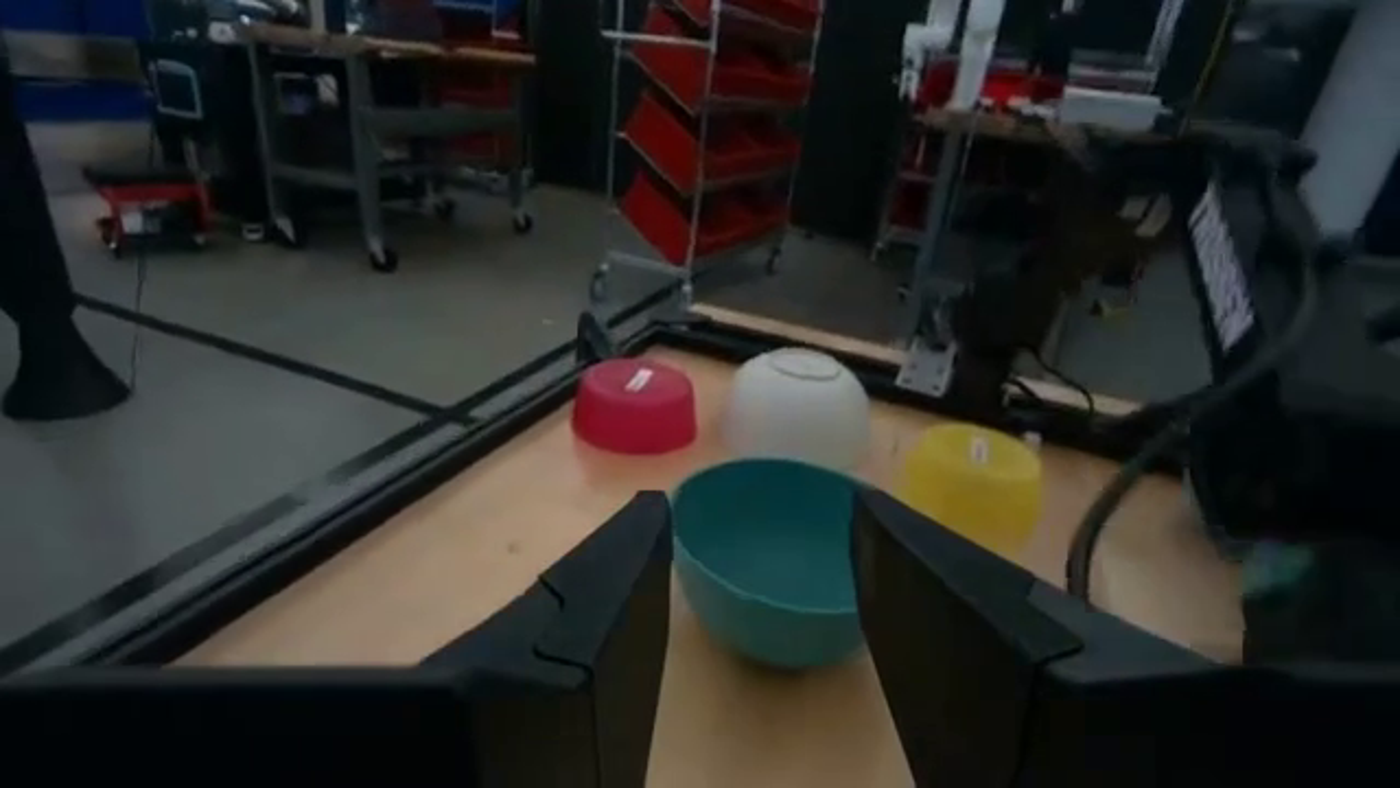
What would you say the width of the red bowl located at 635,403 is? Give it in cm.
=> 10.6 cm
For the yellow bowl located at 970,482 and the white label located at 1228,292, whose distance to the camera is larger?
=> The yellow bowl
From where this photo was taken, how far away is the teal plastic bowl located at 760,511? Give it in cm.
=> 48.3 cm
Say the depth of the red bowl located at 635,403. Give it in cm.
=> 60.0 cm
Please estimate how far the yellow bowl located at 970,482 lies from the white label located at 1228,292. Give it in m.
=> 0.273 m
